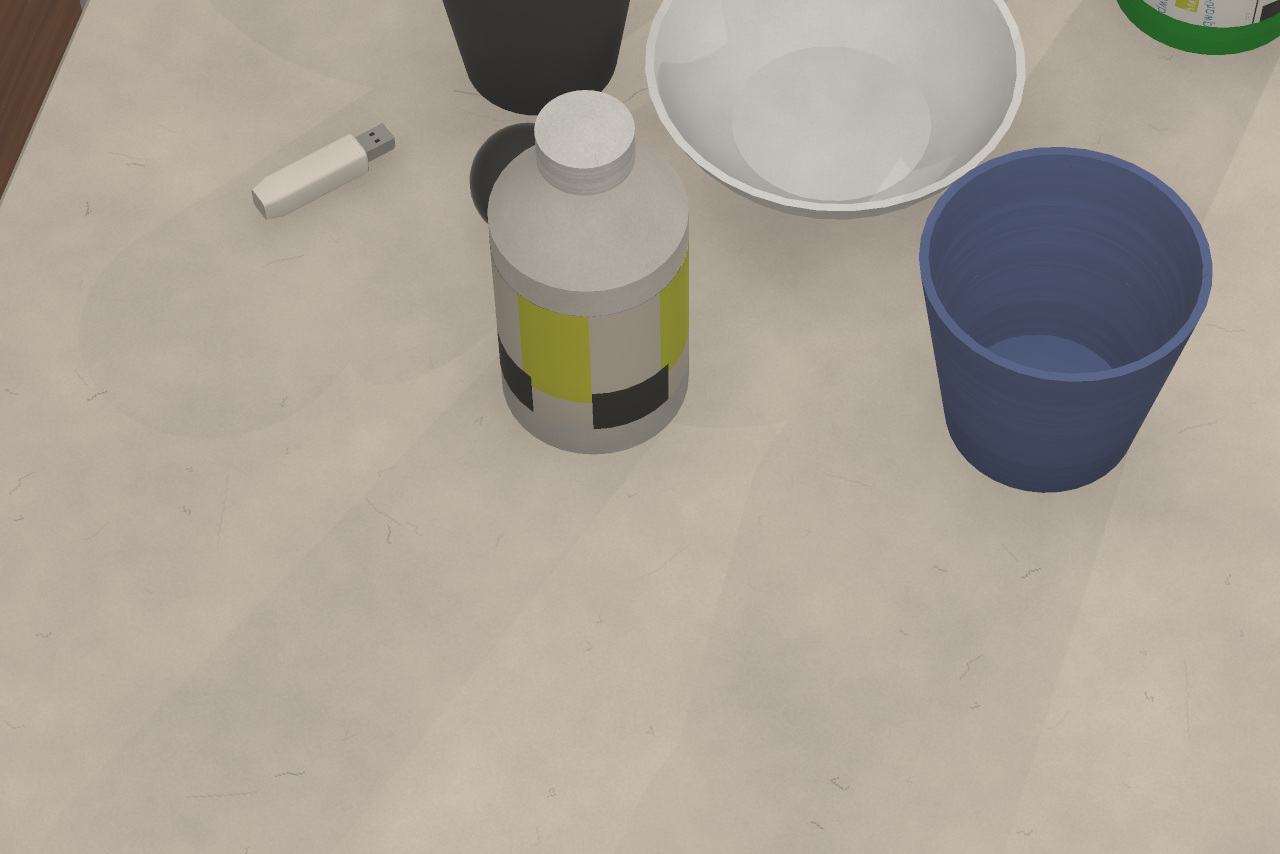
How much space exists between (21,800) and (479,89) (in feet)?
1.006

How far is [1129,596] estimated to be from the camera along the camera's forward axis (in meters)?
0.991

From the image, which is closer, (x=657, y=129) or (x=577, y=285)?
(x=577, y=285)

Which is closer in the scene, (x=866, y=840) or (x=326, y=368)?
(x=866, y=840)

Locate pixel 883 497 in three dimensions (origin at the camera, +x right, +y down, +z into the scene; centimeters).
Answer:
(7.9, 2.3, 101.3)

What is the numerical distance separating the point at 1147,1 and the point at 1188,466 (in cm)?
18.6

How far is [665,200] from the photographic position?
95.5cm

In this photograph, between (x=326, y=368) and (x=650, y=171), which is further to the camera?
(x=326, y=368)

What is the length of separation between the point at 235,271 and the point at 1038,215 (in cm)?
27.3

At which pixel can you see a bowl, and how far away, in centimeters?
(835, 96), 110.1 centimeters

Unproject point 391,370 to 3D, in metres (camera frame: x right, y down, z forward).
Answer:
(-0.083, -0.019, 1.043)

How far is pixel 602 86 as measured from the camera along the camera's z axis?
110.6 cm

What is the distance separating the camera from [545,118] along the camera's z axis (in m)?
0.935

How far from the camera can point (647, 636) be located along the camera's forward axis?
98.5 cm

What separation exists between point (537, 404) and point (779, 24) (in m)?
0.188

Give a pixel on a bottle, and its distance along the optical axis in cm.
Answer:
[591, 280], 94.7 cm

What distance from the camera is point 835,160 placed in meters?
1.085

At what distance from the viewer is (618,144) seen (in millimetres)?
930

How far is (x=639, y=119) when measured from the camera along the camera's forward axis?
1.102 meters
